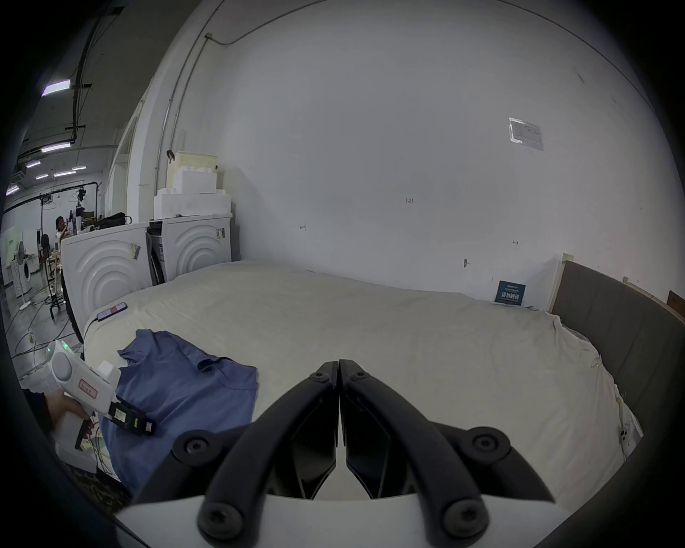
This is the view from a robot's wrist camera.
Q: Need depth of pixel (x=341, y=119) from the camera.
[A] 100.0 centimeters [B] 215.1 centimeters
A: A
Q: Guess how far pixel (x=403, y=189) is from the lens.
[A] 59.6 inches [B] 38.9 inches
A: B
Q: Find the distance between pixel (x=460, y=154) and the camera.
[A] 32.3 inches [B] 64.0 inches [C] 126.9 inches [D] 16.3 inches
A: A
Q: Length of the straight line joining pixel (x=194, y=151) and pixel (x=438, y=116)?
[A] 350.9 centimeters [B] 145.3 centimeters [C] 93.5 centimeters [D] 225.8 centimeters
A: D
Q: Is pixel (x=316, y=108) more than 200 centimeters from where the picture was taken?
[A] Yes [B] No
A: B
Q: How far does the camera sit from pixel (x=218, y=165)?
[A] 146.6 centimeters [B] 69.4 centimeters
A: A
